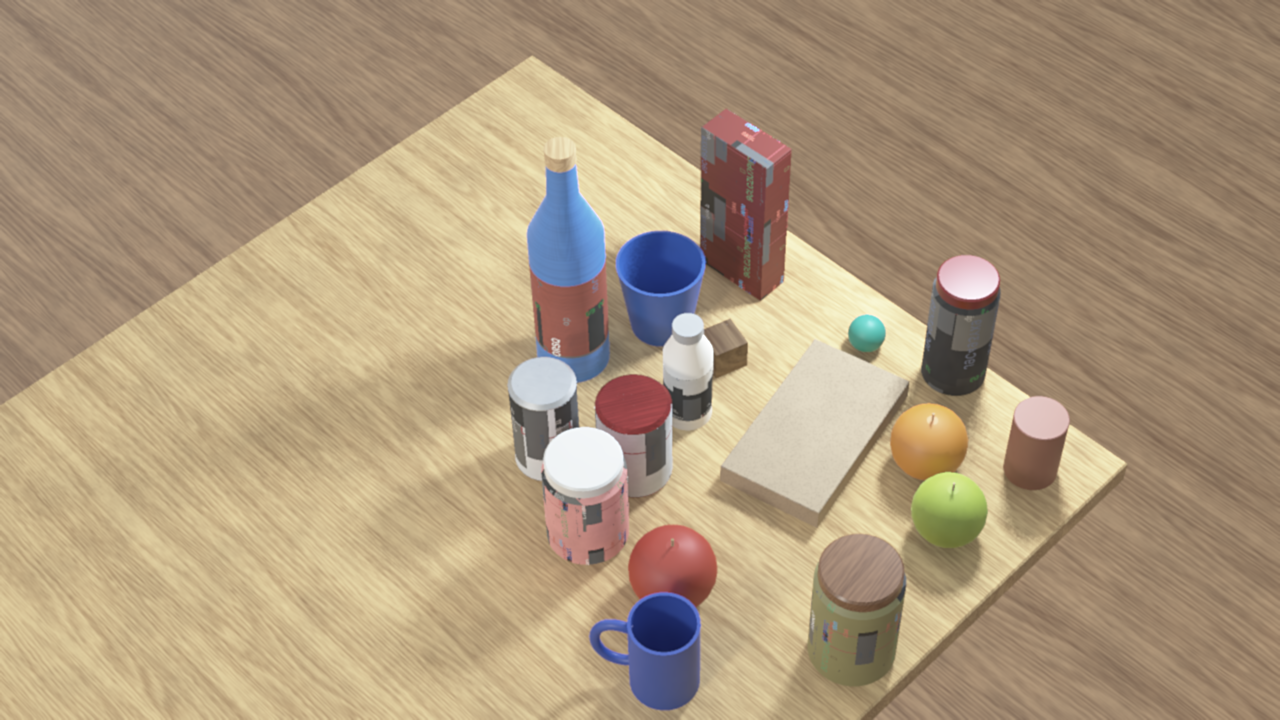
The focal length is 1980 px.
distance from the cylinder at pixel (1036, 443) to the can at pixel (638, 429) is roughly 0.38 m
Going straight from the ball at pixel (867, 333) to the cup at pixel (659, 274) covers 0.23 m.
The camera sees the can at pixel (638, 429) at a depth of 1.88 m.
The cylinder at pixel (1036, 443) has a depth from the camera of 1.90 m.
